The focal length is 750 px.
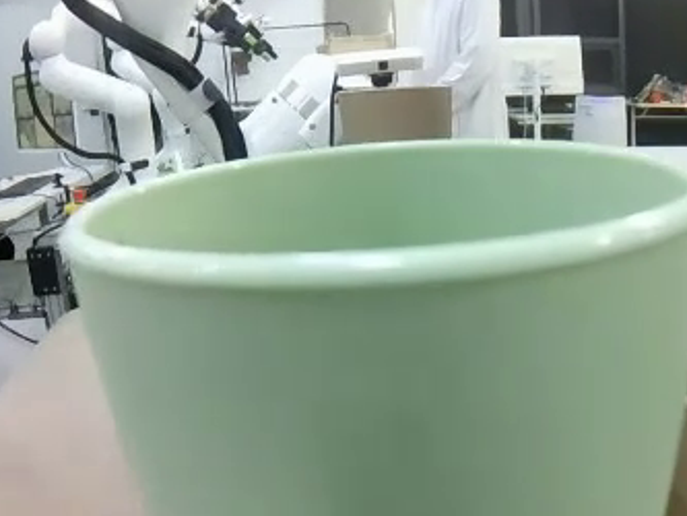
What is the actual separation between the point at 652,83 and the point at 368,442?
729.5 cm

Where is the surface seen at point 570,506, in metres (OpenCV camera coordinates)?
(0.022, 0.023, 0.065)

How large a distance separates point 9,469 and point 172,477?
566mm

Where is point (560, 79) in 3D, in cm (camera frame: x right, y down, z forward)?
(158.9, -134.2, 521.4)

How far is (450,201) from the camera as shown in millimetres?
119

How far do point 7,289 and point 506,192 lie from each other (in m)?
2.77

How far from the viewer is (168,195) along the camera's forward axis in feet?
0.35

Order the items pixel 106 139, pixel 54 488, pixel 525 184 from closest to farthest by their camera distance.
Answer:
1. pixel 525 184
2. pixel 54 488
3. pixel 106 139

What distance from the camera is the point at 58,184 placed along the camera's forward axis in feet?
9.34

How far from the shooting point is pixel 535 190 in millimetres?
109

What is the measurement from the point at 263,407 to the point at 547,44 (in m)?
5.56

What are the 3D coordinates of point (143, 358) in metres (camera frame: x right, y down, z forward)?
(-0.018, 0.009, 0.065)

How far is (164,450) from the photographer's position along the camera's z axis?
0.07 metres

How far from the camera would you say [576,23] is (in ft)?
20.79

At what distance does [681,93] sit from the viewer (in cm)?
654.6

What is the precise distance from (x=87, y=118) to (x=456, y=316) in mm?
2907

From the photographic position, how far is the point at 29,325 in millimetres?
2468

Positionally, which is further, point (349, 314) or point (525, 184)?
point (525, 184)

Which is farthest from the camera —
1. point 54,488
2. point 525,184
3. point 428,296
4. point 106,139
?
point 106,139

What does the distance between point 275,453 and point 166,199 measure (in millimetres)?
55

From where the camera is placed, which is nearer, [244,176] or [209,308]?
[209,308]

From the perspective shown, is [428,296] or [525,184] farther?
[525,184]

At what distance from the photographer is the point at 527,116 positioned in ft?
16.99
